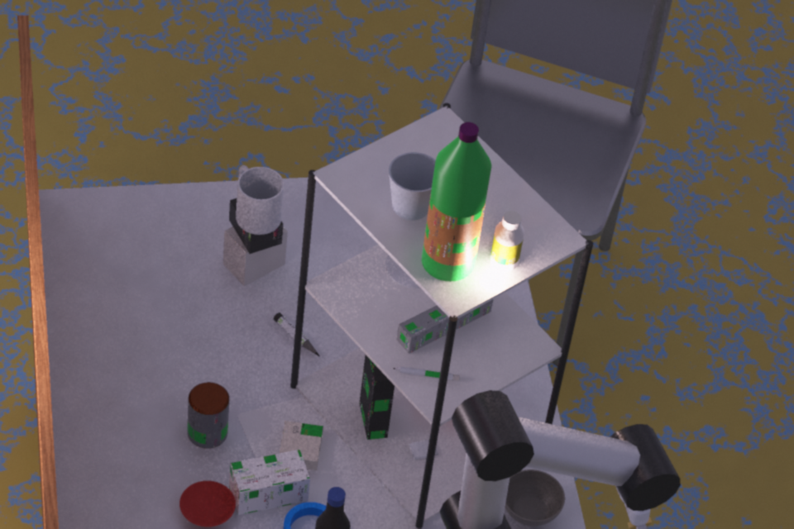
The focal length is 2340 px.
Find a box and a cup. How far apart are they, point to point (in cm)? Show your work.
Box: pixel (269, 482), depth ~ 414.0 cm
Cup: pixel (411, 184), depth ~ 390.8 cm
Gap in the image plane ~ 57.5 cm
Depth gap = 414.0 - 390.8 = 23.2 cm
Distance = sqrt(gap in the image plane**2 + depth gap**2) = sqrt(57.5**2 + 23.2**2) = 62.0 cm
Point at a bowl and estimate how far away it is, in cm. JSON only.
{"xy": [534, 498], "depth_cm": 425.0}
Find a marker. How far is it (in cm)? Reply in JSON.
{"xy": [291, 331], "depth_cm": 444.0}
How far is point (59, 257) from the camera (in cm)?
453.1
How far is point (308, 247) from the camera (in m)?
4.070
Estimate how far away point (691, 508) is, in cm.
511.1
